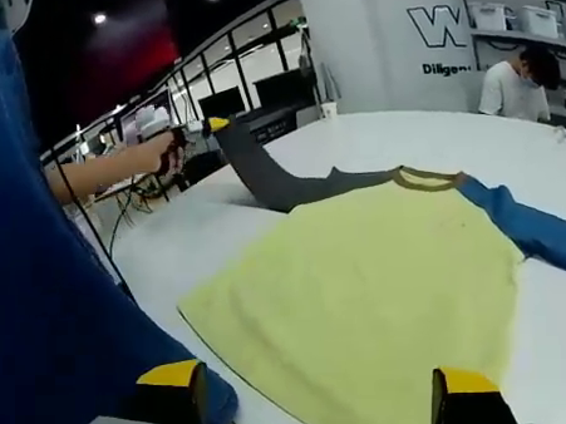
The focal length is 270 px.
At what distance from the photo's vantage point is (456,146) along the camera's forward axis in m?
0.553

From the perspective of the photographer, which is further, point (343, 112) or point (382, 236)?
point (343, 112)

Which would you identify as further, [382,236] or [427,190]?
[427,190]

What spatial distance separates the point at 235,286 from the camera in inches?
13.01

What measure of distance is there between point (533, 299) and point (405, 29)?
2870 millimetres

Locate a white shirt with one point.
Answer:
(516, 84)

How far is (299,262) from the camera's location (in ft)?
1.093

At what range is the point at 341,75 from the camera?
2515 mm

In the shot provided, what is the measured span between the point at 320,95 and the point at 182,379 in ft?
9.416

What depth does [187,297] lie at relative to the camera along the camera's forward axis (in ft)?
1.117

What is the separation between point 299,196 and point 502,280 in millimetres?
379

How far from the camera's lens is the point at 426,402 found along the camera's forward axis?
13.7cm

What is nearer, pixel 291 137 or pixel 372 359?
pixel 372 359

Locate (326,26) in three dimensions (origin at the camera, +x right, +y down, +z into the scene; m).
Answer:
(0.394, -1.989, 2.274)

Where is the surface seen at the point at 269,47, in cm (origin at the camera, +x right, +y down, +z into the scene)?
(-28.5, -264.8, 362.2)

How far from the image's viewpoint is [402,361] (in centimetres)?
17.5

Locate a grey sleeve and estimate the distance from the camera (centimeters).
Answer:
(270, 177), 55.3 centimeters

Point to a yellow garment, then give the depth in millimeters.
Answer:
[372, 310], 233 millimeters

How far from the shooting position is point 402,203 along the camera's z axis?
15.00 inches

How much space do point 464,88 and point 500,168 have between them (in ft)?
4.410
